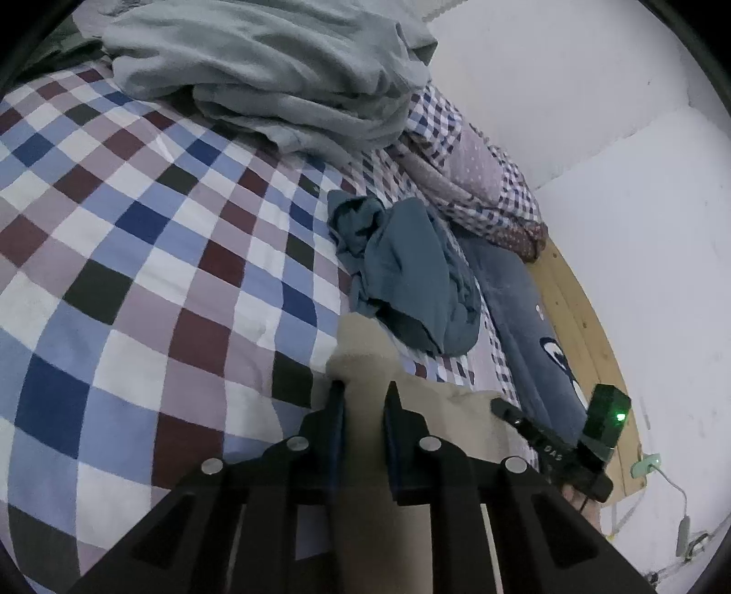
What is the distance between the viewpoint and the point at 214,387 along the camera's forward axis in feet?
0.322

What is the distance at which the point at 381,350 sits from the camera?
14.5cm

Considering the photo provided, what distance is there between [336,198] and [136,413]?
226 millimetres

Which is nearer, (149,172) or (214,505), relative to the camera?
(214,505)

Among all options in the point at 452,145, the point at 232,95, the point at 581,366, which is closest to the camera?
the point at 232,95

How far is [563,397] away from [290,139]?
2.526ft

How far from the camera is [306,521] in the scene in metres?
0.098

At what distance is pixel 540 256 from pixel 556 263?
9.1cm

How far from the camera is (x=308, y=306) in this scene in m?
0.172

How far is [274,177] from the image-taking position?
21.1cm

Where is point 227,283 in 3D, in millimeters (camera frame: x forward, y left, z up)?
(130, 66, 17)

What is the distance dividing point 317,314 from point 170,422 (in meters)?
0.112

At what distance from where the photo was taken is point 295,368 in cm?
14.1

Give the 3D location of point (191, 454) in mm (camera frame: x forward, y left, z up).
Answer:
(76, 58, -47)

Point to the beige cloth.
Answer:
(366,357)

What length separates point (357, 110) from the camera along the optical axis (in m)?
0.269

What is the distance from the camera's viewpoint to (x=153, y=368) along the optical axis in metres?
0.080

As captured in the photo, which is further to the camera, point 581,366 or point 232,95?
point 581,366
